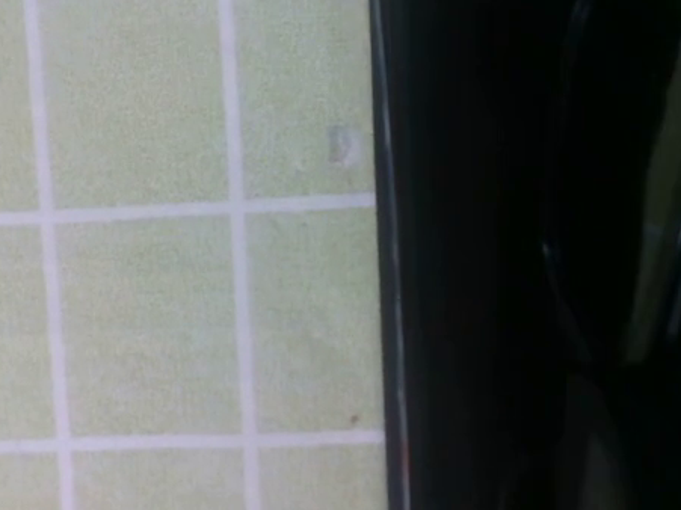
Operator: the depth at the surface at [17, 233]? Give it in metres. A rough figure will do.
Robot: 0.18 m
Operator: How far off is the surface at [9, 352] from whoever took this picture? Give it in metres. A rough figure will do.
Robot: 0.18 m
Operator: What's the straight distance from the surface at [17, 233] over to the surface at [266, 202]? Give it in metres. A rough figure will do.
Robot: 0.05 m
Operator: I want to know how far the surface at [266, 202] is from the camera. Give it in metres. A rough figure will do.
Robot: 0.17 m
